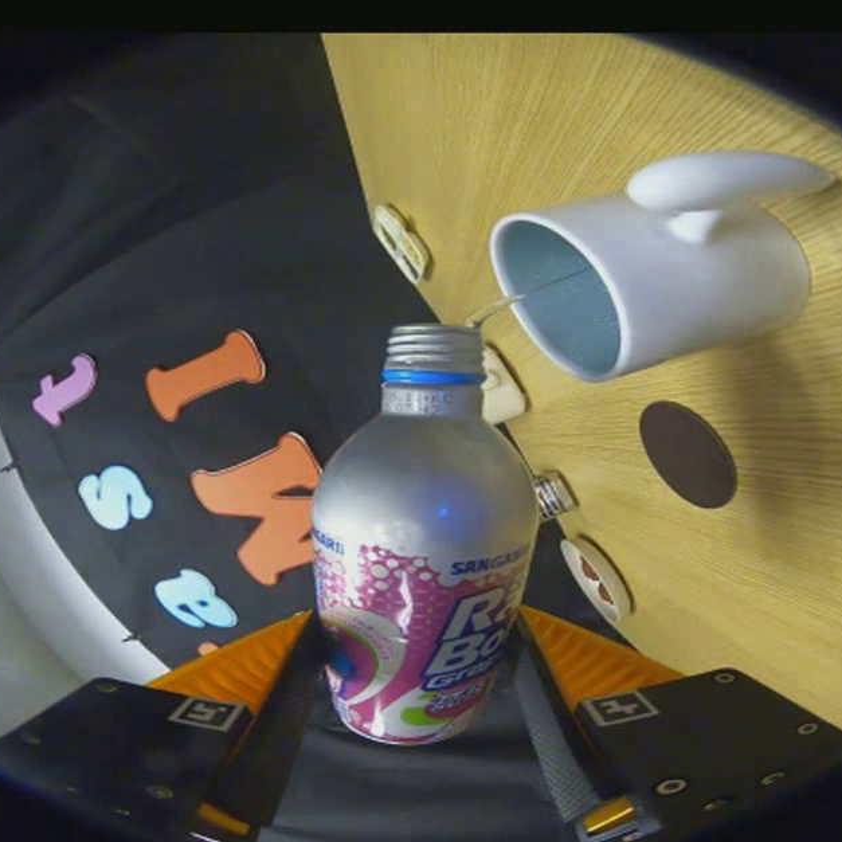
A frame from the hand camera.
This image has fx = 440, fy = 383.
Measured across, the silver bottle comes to 5.6 centimetres.
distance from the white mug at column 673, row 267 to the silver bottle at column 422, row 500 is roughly 8.2 centimetres
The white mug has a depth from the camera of 7.2 centimetres.
